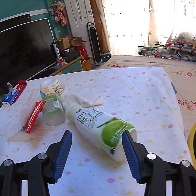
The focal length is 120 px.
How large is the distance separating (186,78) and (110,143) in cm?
165.3

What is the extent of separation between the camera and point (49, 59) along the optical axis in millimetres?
1880

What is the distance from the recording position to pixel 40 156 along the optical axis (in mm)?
71

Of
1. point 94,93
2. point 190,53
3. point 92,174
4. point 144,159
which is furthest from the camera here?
point 190,53

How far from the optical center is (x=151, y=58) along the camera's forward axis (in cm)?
199.9

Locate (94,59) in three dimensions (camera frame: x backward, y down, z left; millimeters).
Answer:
(-2435, -791, 68)

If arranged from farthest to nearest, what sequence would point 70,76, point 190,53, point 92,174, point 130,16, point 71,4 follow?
1. point 130,16
2. point 71,4
3. point 190,53
4. point 70,76
5. point 92,174

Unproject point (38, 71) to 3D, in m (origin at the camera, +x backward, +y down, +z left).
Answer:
(-1.725, -0.420, 0.942)

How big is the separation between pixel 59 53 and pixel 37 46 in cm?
39.2

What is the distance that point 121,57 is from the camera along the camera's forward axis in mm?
2257

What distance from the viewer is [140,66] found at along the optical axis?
1.759 meters

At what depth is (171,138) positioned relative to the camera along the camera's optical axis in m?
0.178

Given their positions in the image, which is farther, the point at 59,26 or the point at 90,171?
the point at 59,26

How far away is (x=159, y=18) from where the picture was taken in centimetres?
187.0

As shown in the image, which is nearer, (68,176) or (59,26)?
(68,176)

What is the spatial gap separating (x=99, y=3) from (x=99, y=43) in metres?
1.032

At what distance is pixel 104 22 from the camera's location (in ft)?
7.884

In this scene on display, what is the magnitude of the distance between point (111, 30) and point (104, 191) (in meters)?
2.884

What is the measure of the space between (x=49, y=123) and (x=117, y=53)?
275.2 centimetres

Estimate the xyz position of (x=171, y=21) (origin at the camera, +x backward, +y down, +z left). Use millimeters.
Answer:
(-1770, -1587, -1492)

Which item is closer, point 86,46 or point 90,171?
point 90,171

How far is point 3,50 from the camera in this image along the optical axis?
44.59 inches

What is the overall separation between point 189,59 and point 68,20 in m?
2.489
